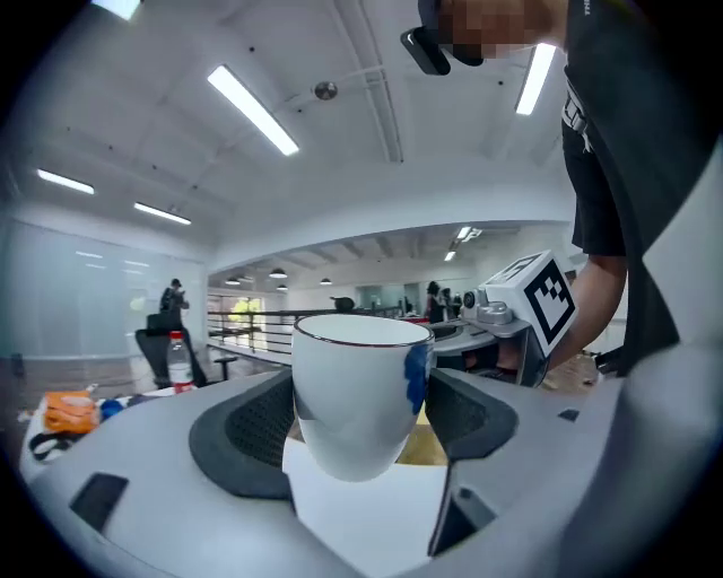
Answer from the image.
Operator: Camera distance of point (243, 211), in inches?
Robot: It's 144.3 inches away.
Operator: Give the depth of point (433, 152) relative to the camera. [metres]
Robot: The depth is 2.360 metres.
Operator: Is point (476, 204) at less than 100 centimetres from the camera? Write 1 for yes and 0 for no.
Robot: 0
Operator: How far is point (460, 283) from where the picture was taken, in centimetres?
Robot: It's 522.9 centimetres away.
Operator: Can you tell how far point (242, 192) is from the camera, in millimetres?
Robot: Maybe 3279 millimetres.
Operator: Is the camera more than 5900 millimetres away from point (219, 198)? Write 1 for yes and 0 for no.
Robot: 0
